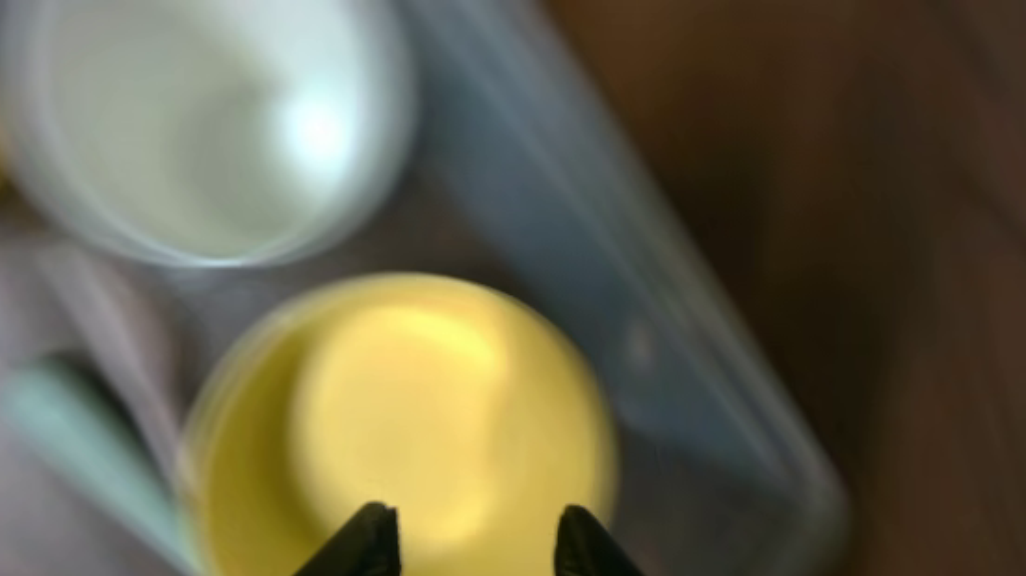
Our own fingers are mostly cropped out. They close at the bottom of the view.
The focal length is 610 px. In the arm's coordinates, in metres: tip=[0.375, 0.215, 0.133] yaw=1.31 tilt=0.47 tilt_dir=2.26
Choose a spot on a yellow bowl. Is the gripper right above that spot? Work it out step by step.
Yellow bowl: at (354, 426)
Where the gripper would land: (372, 412)
Error right in the picture ≈ -0.007 m
Error up in the picture ≈ -0.005 m
Picture right, in the arm's axes = (cos(yaw), sin(yaw)) = (cos(1.31), sin(1.31)) = (0.258, 0.966)
Picture up, in the arm's axes = (-sin(yaw), cos(yaw)) = (-0.966, 0.258)
Move = error right × picture right + error up × picture up = -0.007 × (0.258, 0.966) + (-0.005) × (-0.966, 0.258) = (0.003, -0.008) m
Target = tip + move = (0.375, 0.215) + (0.003, -0.008) = (0.378, 0.207) m
Distance to move = √(0.003² + (-0.008)²) = 0.009 m
Lined up (within 0.02 m)? 0.009 < 0.02, so yes
